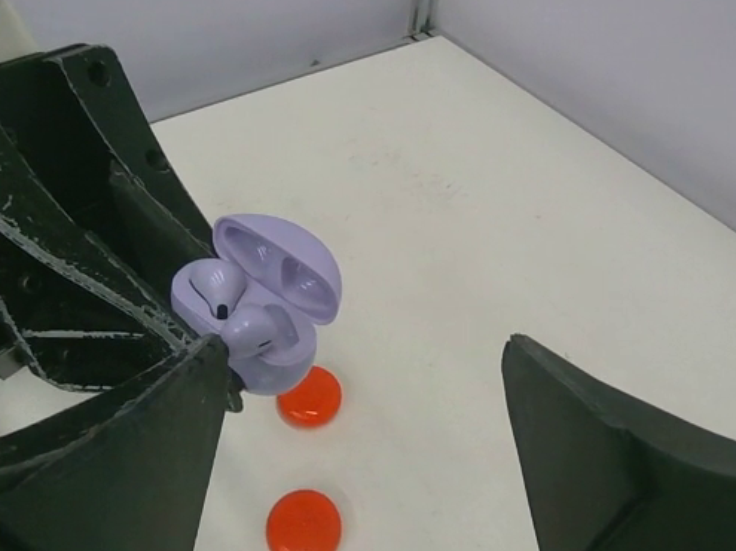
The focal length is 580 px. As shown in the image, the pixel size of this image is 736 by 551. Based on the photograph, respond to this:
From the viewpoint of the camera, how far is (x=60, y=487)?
0.226 feet

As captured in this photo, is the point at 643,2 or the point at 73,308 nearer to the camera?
the point at 73,308

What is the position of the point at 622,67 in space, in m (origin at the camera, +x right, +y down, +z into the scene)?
(0.301, -0.246, 0.679)

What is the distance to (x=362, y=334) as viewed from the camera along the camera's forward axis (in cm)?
49.4

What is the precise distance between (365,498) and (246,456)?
0.09 metres

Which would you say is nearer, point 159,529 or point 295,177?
point 159,529

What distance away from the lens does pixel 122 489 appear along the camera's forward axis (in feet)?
0.28

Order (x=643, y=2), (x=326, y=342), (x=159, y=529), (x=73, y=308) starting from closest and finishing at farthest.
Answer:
(x=159, y=529) < (x=73, y=308) < (x=326, y=342) < (x=643, y=2)

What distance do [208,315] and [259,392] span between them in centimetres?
2.9

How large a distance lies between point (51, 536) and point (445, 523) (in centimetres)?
37.0

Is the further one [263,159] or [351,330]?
[263,159]

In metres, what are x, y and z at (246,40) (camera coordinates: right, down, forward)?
(-0.162, -0.311, 0.768)

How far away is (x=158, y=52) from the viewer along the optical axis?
70.3 centimetres

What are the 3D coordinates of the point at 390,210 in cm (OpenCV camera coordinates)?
(2.3, -6.7, 59.8)

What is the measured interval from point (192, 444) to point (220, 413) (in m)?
0.02

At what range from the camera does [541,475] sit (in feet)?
0.39

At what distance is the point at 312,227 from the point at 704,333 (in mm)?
381

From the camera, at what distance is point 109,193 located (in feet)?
0.66

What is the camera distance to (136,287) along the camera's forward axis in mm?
175

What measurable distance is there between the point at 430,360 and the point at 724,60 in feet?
1.44

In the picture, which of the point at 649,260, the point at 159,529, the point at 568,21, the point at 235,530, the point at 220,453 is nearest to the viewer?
the point at 159,529

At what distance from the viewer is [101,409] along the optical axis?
0.307 feet

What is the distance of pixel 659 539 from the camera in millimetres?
71
